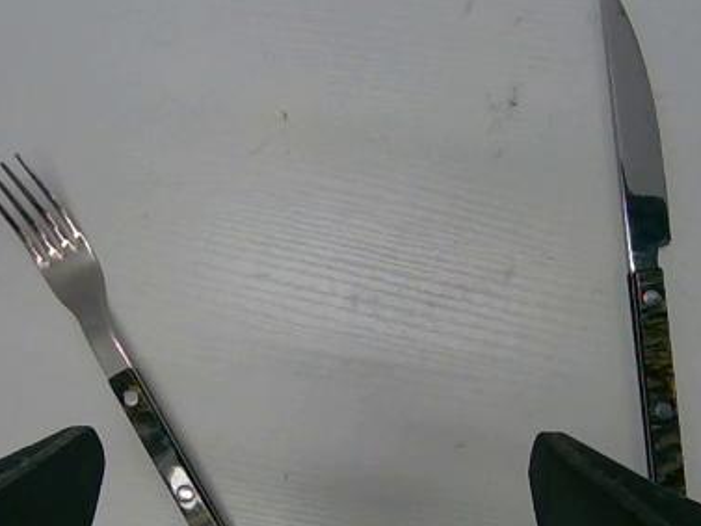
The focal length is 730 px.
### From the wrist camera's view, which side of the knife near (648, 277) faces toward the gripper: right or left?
left

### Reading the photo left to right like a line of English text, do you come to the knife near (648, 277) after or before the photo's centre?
after

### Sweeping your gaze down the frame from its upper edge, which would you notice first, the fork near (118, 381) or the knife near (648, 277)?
the knife

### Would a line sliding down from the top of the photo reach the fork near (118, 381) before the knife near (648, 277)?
no

